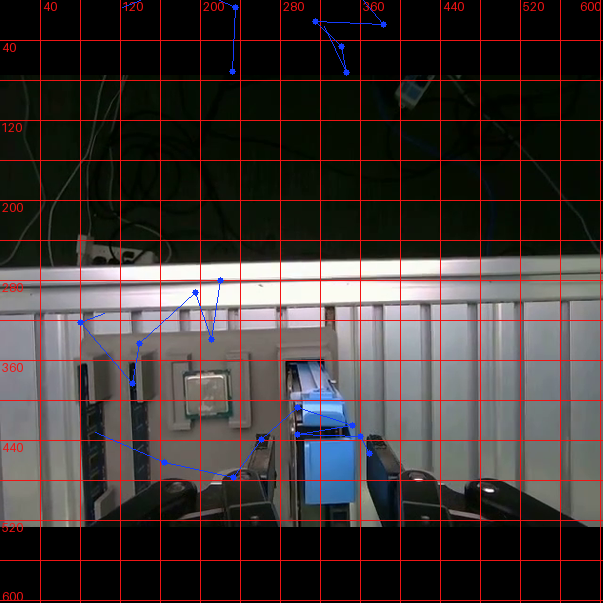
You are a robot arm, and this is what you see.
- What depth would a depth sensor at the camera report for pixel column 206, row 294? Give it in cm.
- Roughly 30.7 centimeters.
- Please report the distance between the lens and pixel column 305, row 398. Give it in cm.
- Roughly 16.0 centimeters.
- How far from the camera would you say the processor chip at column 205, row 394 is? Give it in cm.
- Roughly 28.8 centimeters.
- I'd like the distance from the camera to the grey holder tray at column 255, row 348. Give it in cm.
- Roughly 30.0 centimeters.
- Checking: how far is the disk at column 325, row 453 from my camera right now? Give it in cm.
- Roughly 15.0 centimeters.
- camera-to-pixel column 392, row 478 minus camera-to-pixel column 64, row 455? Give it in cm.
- Roughly -19.6 centimeters.
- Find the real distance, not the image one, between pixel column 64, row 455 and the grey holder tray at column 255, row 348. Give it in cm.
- Roughly 18.5 centimeters.
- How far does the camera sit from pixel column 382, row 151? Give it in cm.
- Roughly 114.6 centimeters.
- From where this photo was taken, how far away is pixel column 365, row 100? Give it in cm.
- Roughly 113.7 centimeters.
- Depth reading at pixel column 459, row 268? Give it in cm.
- Roughly 30.9 centimeters.
